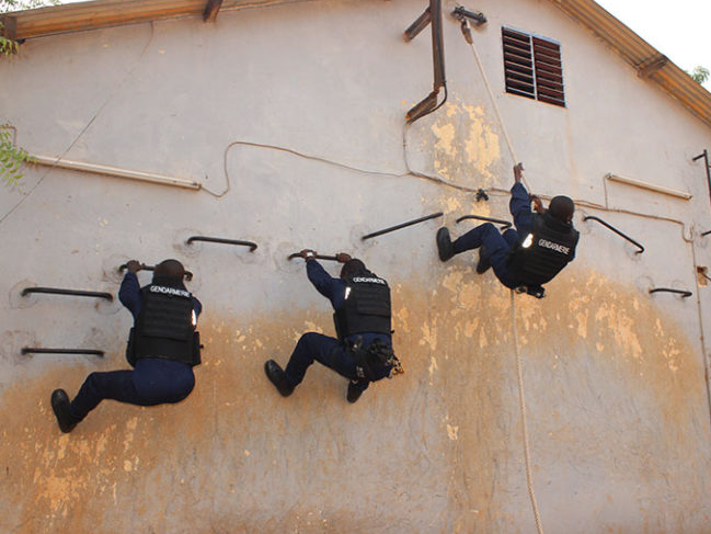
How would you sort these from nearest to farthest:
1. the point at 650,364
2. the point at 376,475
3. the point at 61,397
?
the point at 61,397 → the point at 376,475 → the point at 650,364

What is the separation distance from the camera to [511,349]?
7.50 m

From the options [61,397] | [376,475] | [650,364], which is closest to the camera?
[61,397]

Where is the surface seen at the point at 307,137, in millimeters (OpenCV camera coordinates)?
(-472, -1269, 7077)

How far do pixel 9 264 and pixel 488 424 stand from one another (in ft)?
14.9

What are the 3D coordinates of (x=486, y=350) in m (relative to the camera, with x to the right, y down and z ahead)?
(1.35, 0.86, 7.36)

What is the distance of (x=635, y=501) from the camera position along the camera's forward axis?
773 cm

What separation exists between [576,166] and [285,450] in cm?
490

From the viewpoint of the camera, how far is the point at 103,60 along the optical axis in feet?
21.0

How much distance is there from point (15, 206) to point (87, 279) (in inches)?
30.8

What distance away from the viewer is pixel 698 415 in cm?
843

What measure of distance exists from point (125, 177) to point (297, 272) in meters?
1.71

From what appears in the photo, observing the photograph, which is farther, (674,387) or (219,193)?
(674,387)

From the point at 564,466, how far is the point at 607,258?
8.28ft

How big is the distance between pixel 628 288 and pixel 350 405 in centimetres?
391

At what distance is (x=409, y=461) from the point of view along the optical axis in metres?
6.65

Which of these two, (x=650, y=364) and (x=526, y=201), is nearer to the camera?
(x=526, y=201)

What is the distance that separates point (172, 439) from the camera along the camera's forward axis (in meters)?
5.83

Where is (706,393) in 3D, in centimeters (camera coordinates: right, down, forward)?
(424, 152, 858)

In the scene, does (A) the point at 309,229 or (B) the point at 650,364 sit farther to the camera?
(B) the point at 650,364

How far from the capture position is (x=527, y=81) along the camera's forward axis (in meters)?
8.66

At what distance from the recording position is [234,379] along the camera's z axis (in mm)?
6168

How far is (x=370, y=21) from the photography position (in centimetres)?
784
